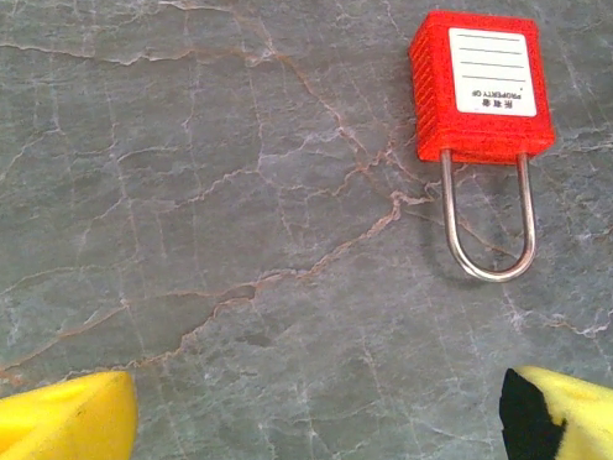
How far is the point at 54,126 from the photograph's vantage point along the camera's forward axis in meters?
0.147

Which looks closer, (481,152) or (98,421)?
(98,421)

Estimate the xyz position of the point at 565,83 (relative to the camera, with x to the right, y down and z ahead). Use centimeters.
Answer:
(9.7, -5.5, 17.9)

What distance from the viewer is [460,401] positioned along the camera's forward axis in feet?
0.481

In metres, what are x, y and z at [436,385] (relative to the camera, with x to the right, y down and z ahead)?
(0.039, 0.046, 0.147)

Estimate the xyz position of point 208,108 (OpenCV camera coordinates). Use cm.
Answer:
(-3.2, -3.9, 15.6)

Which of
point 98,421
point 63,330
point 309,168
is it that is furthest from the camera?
point 309,168

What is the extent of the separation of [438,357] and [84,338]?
10.3 centimetres

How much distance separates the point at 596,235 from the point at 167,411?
0.491 ft

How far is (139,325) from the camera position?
0.138 metres

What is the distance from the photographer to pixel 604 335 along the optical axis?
158 mm

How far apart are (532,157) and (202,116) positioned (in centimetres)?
10.9

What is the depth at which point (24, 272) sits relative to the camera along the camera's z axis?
0.448 feet

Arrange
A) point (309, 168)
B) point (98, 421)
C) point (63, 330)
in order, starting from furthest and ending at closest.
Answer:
1. point (309, 168)
2. point (63, 330)
3. point (98, 421)

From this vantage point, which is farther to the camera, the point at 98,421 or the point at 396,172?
the point at 396,172

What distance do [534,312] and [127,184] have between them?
13.4 centimetres

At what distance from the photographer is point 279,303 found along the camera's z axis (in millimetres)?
145

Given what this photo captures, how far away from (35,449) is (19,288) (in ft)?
0.273

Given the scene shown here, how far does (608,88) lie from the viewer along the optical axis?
7.15 inches

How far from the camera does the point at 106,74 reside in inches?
6.03

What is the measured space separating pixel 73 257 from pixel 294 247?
0.210 feet

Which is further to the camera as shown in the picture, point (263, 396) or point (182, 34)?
point (182, 34)

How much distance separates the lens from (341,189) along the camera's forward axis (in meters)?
0.156
